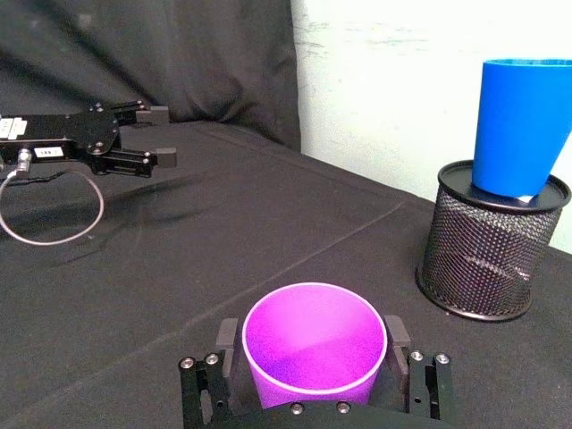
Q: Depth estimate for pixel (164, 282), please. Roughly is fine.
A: I'd estimate 31 cm.
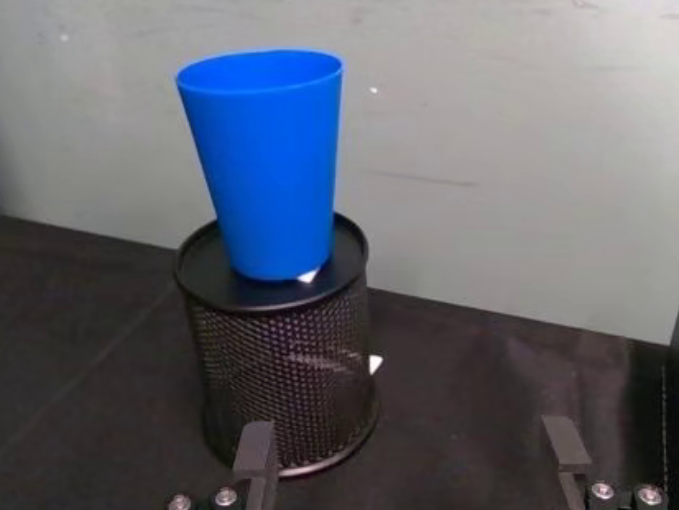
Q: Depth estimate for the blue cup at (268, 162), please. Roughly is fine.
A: I'd estimate 23 cm.
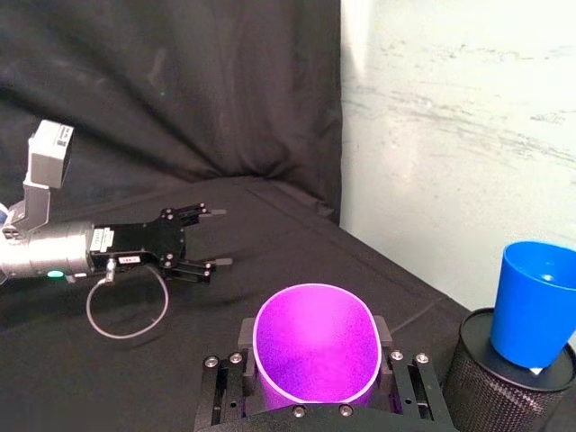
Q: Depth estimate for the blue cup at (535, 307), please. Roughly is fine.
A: I'd estimate 24 cm.
